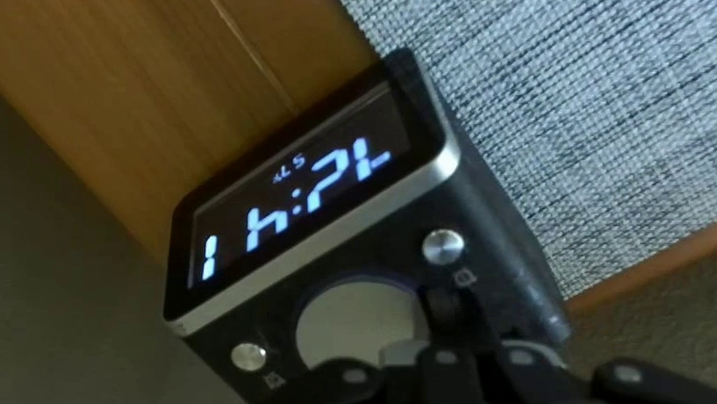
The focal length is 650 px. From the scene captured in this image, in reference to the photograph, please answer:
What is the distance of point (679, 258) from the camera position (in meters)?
0.24

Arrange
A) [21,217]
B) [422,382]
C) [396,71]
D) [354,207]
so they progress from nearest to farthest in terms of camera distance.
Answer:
[422,382] → [354,207] → [396,71] → [21,217]

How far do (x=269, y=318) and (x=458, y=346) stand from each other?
0.235 feet

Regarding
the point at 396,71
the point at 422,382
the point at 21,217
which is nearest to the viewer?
the point at 422,382

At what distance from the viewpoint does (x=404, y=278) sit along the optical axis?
179 millimetres

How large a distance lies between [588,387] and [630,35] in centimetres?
13.1

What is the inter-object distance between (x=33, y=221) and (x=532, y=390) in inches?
20.46

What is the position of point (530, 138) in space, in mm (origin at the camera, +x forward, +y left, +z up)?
(226, -58, 21)

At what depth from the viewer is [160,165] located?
23.4 centimetres

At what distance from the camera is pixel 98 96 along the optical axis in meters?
0.22

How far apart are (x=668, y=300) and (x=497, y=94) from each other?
0.611 ft

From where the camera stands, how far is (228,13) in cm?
21.1

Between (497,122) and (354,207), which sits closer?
(354,207)

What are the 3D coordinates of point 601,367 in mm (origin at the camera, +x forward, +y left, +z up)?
(122, -45, -31)

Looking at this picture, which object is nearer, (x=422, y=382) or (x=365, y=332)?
(x=422, y=382)

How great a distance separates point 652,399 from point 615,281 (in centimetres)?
14.3

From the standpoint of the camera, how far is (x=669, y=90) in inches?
8.63

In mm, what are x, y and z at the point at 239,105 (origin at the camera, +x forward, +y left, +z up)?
(224, 41, 32)

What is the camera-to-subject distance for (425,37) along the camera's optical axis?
0.21m

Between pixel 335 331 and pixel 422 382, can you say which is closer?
pixel 422 382

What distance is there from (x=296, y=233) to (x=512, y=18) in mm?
96

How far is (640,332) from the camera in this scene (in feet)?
1.09

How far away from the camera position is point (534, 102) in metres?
0.22
